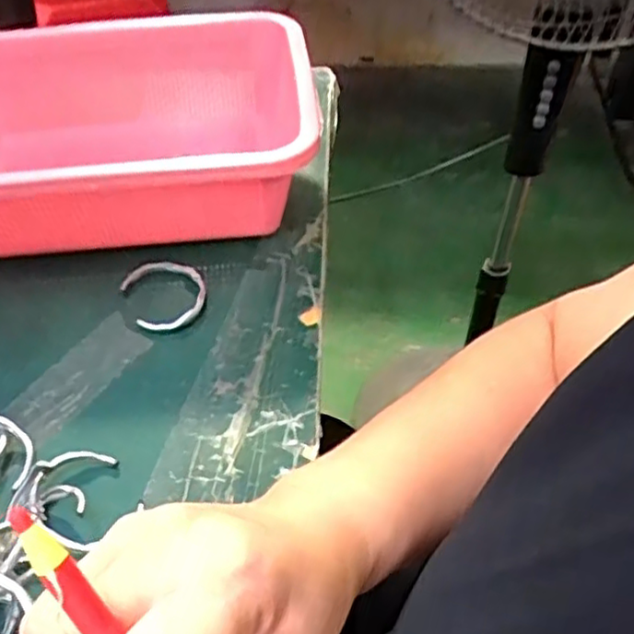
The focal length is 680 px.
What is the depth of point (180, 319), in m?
0.482
